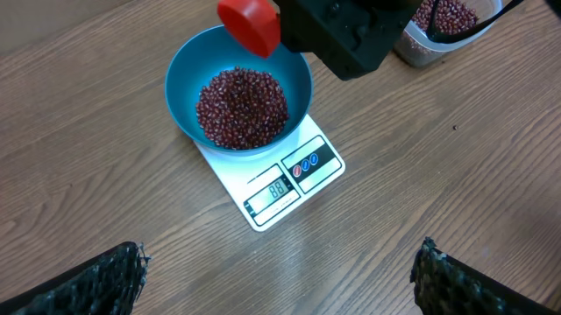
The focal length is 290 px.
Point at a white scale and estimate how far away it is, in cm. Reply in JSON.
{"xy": [272, 179], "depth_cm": 37.5}
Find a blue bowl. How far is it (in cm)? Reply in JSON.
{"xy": [211, 53], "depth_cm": 36.6}
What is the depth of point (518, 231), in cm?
39.6
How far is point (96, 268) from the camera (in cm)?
7.4
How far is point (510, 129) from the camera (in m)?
0.445
